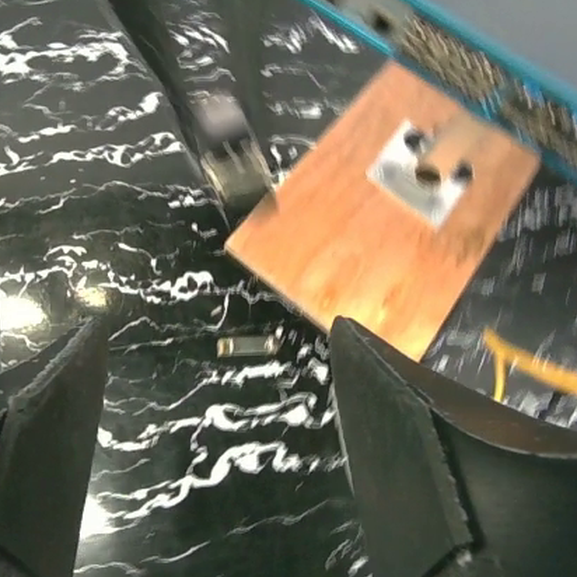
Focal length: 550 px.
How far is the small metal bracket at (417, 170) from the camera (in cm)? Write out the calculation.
Actual span ≈ 10.4 cm
Edge pixels: (383, 146), (458, 201)
Apparent span = sqrt((458 - 383)^2 + (201 - 146)^2) = 93 px
Distance from the camera = focal length * actual span / apparent span = 550 * 10.4 / 93 = 61.5 cm
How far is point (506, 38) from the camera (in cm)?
28.5
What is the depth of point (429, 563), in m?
0.081
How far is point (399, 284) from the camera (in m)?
0.568
